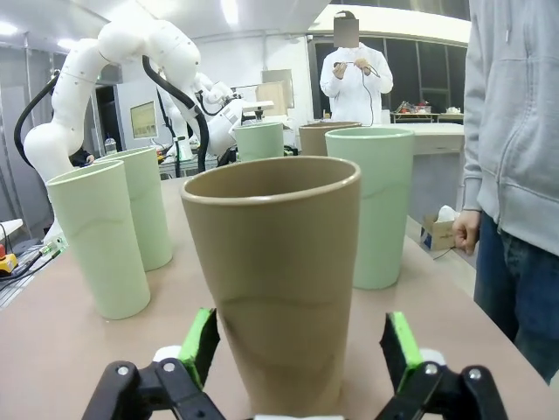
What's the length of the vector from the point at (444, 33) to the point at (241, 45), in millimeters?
about 3995 mm
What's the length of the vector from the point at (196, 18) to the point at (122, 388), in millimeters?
about 5071 mm
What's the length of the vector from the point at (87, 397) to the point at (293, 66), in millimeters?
about 6033 mm
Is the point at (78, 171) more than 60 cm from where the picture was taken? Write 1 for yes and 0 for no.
0
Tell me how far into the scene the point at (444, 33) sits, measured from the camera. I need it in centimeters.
about 484.9 cm
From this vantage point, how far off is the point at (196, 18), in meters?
about 3.923 m
